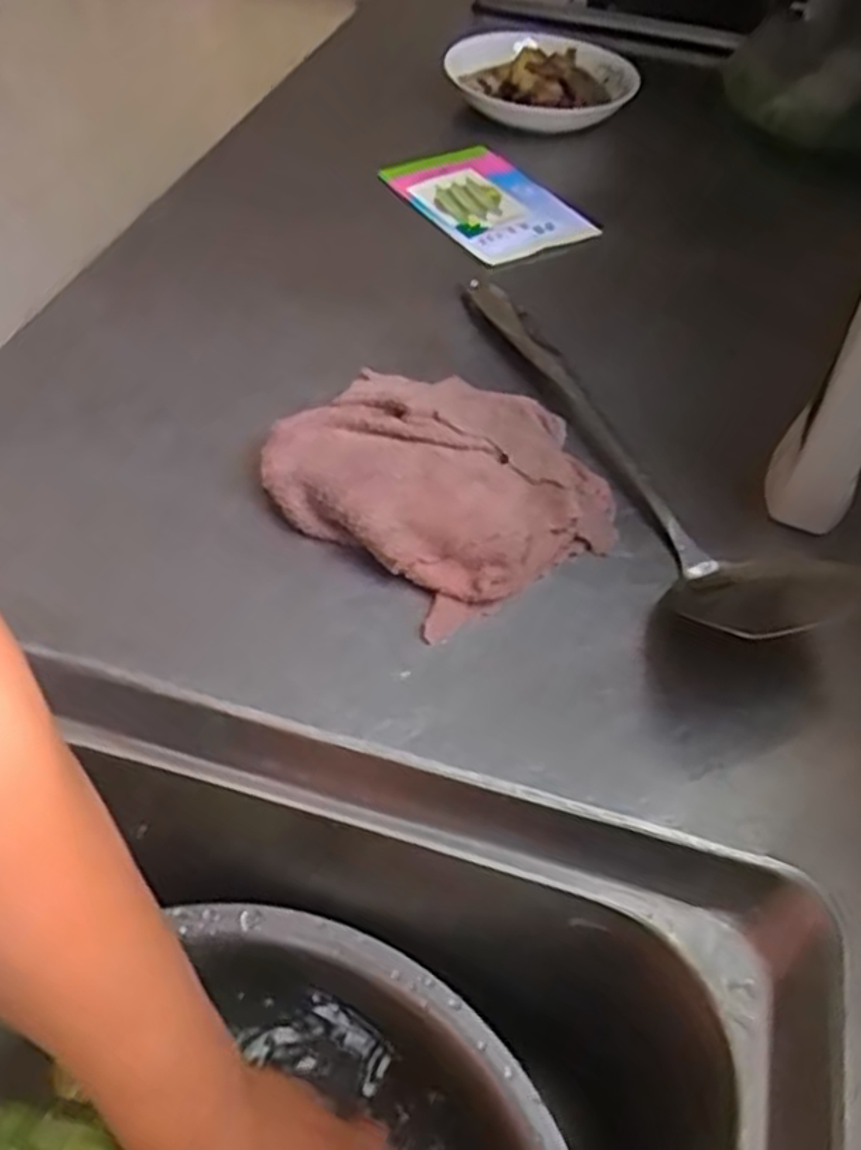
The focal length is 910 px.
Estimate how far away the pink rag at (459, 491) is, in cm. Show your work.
Opposite edges: (305, 535), (537, 400)
Physical size ~ 14.3 cm
Size in the image = sqrt((537 - 305)**2 + (535 - 400)**2) = 268 px
Depth = focal length * physical size / size in the image = 910 * 14.3 / 268 = 48.6 cm
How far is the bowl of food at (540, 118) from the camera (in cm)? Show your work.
Opposite edges: (443, 59), (640, 87)
Physical size ~ 18.0 cm
Size in the image = sqrt((640 - 443)**2 + (87 - 59)**2) = 199 px
Depth = focal length * physical size / size in the image = 910 * 18.0 / 199 = 82.3 cm
